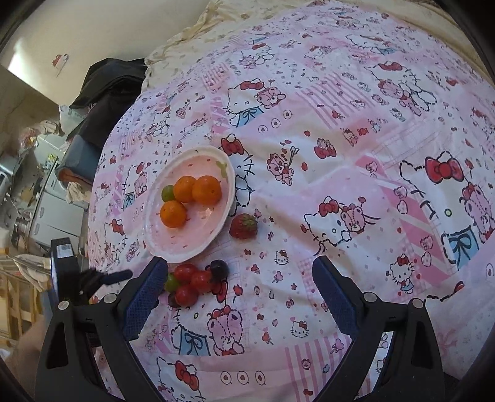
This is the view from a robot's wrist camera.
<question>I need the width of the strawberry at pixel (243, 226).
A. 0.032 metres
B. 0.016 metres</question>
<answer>A</answer>
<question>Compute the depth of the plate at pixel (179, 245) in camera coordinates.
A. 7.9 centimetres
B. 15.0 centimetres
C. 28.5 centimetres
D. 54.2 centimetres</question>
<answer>C</answer>
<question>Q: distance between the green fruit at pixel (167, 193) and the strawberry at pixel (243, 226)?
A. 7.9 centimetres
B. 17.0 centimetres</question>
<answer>B</answer>
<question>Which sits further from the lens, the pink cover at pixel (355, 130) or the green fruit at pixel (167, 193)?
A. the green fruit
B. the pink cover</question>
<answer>A</answer>
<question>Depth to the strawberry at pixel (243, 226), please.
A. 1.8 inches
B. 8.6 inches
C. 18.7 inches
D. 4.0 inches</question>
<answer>B</answer>
